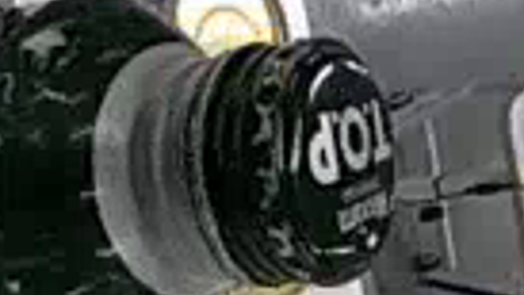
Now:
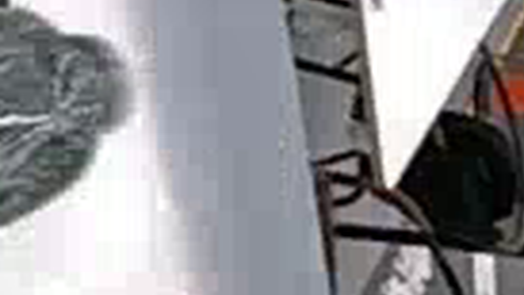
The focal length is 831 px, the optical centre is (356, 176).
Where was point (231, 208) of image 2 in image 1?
out of view
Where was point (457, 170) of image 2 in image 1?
out of view
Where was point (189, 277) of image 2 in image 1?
out of view
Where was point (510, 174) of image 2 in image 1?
out of view
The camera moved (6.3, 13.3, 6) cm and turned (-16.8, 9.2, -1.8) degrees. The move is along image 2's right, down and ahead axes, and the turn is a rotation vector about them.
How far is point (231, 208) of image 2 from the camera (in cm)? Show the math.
Same point in image 1: out of view, so can't triangulate
Depth by eye ≈ 41.7 cm
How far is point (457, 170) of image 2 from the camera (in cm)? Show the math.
Same point in image 1: out of view, so can't triangulate
Depth by eye ≈ 171.7 cm
